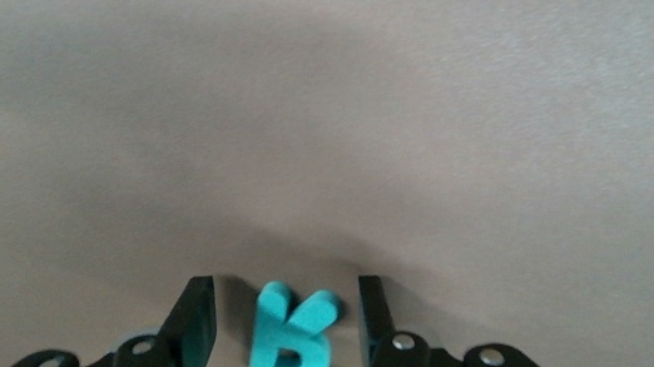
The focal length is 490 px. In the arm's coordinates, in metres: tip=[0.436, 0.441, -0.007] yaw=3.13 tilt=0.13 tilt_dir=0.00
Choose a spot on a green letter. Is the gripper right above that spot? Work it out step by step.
Green letter: pixel (288, 343)
Going straight down, the gripper lands at: (285, 298)
Error right in the image ≈ 0.003 m
Error up in the image ≈ -0.010 m
Image right, in the arm's axes = (cos(yaw), sin(yaw)) = (cos(3.13), sin(3.13)) = (-1.000, 0.012)
Image up, in the arm's axes = (-sin(yaw), cos(yaw)) = (-0.012, -1.000)
Move = error right × image right + error up × image up = 0.003 × (-1.000, 0.012) + (-0.010) × (-0.012, -1.000) = (-0.003, 0.010) m
Target = tip + move = (0.436, 0.441) + (-0.003, 0.010) = (0.433, 0.451) m
Length of the move = √((-0.003)² + 0.010²) = 0.010 m
Lined up (within 0.02 m)? 0.010 < 0.02, so yes
